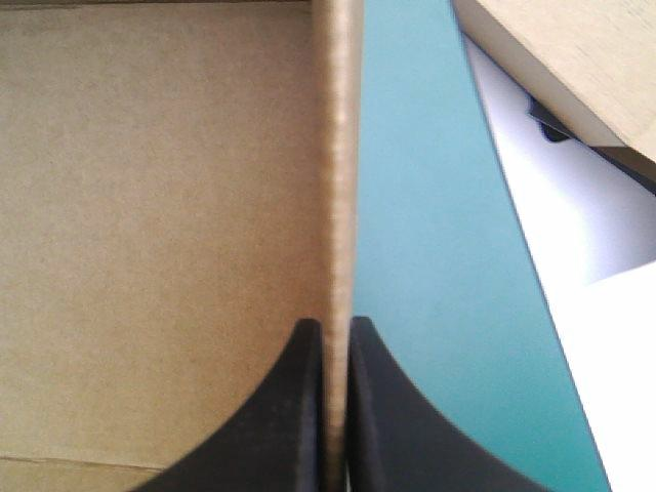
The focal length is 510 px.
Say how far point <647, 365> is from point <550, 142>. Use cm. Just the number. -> 24.7
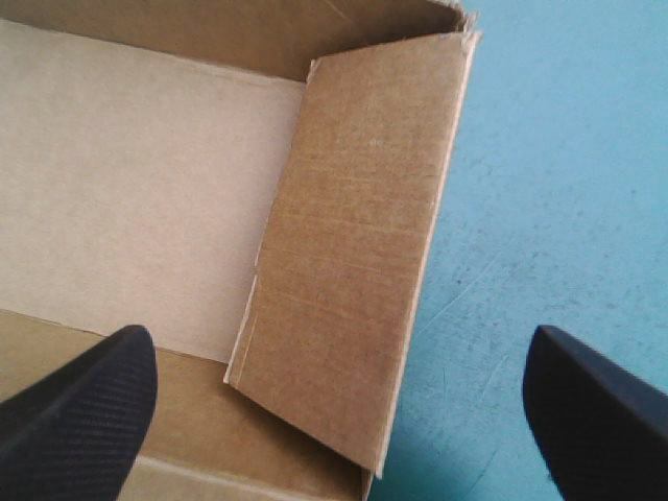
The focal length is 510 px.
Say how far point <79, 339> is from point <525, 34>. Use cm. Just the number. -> 32.0
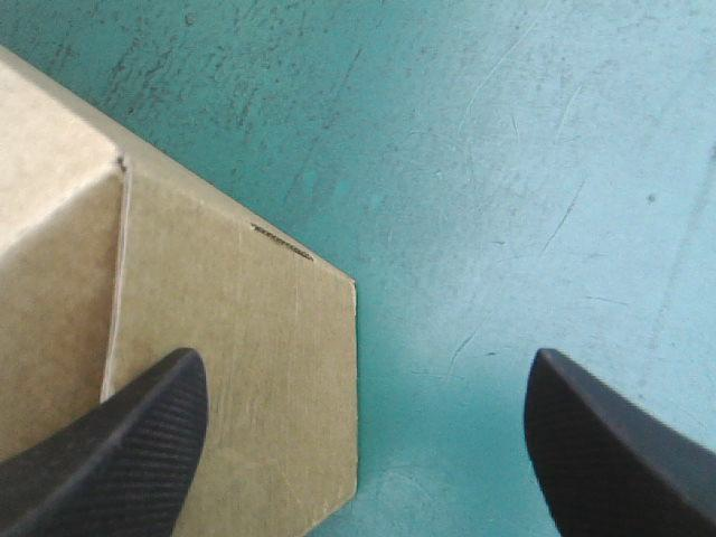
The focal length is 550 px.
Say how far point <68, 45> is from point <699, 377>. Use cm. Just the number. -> 41.0
